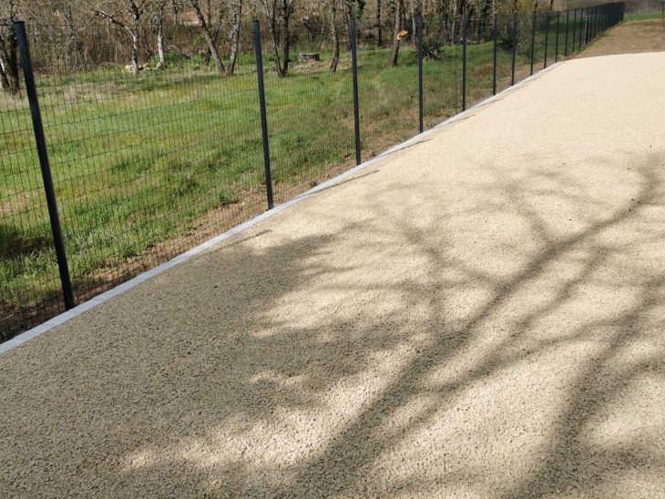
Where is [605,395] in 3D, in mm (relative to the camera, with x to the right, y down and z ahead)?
(1190, 639, 3048)

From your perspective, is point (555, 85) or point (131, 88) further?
point (555, 85)

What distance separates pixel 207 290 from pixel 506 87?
1265 cm

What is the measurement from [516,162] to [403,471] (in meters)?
5.50

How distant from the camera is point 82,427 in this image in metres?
3.05

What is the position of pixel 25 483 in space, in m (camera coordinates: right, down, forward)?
(-1.21, 0.92, 2.66)

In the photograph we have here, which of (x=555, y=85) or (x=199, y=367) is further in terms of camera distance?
(x=555, y=85)

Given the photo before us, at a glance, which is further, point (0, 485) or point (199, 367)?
point (199, 367)

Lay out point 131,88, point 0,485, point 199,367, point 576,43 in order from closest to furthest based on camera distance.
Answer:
point 0,485, point 199,367, point 131,88, point 576,43

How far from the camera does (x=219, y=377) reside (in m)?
3.45

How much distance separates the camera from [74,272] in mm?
5821

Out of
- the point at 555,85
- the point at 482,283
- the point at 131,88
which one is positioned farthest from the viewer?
the point at 555,85

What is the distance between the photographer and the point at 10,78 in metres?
4.83

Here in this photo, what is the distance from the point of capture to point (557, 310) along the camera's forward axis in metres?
3.96

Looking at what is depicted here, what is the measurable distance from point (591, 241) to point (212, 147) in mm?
5478

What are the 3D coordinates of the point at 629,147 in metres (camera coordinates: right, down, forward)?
(3.28, -1.12, 7.79)

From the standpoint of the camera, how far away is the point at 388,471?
8.61 feet

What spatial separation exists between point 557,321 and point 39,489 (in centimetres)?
271

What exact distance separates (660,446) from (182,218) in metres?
5.55

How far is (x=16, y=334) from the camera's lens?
4.41 m

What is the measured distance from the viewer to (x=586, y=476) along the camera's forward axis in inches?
99.0

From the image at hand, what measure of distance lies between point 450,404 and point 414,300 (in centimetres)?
125

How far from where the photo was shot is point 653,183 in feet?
20.7
